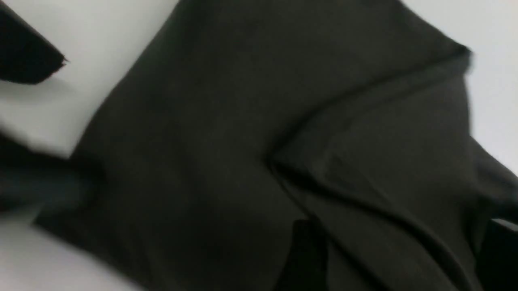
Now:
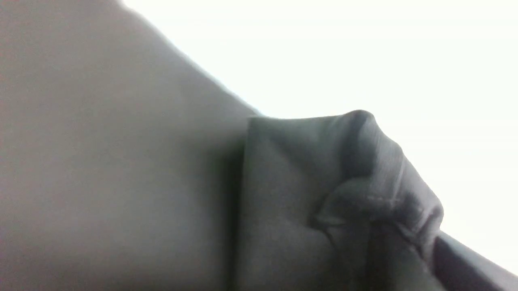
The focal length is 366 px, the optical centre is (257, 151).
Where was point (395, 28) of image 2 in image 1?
out of view
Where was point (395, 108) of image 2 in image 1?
out of view
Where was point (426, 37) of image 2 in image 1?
out of view
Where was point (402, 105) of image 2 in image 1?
out of view
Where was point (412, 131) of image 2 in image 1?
out of view
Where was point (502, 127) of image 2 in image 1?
out of view
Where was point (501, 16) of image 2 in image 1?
out of view
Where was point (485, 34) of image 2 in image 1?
out of view
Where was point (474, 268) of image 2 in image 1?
on the gripper
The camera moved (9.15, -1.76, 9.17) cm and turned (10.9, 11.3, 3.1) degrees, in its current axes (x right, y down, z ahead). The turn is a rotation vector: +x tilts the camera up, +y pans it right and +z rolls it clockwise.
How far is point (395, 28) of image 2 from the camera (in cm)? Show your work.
Same point in image 1: out of view, so can't triangulate
Depth by eye ~ 28.9 cm
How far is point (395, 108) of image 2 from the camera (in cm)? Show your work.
Same point in image 1: out of view, so can't triangulate
Depth by eye ~ 27.1 cm
